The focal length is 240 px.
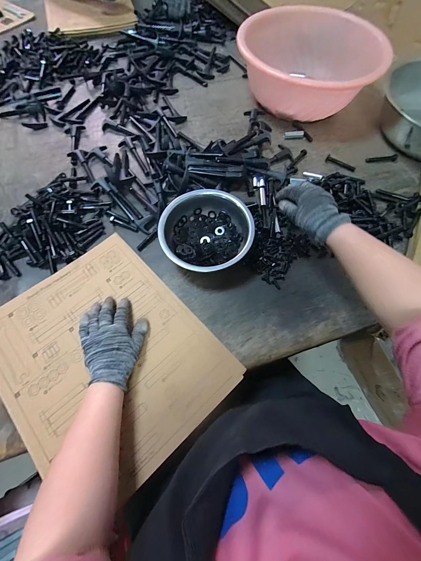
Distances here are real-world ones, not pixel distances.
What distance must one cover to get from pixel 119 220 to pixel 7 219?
9.24 inches

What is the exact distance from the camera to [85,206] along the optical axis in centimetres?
52.5

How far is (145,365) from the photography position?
0.404m

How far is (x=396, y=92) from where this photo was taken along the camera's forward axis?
0.702 m

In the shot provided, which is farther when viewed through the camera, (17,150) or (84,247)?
(17,150)

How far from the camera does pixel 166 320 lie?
434 mm

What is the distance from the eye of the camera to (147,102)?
709 millimetres

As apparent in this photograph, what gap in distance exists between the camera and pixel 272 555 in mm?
166

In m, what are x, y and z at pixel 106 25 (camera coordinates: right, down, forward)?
(-0.366, -0.894, 0.835)

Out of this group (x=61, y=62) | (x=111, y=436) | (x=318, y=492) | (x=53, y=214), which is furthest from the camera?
(x=61, y=62)

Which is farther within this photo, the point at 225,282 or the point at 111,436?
the point at 225,282

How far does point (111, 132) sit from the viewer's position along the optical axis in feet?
2.174

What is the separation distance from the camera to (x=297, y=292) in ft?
1.543

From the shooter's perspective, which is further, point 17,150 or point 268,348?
point 17,150

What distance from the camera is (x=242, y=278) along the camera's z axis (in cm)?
47.8

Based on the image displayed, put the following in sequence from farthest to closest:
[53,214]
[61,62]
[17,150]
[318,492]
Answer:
[61,62] → [17,150] → [53,214] → [318,492]

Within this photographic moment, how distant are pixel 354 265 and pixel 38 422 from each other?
1.719 ft

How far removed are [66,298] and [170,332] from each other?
0.212 metres

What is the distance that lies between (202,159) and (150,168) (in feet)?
0.436

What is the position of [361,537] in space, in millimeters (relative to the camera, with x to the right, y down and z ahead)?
(95, 162, 152)

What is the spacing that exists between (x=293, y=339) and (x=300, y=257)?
6.79 inches

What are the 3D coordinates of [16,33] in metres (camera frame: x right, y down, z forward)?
(-0.674, -0.858, 0.826)

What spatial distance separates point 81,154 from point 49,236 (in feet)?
0.821
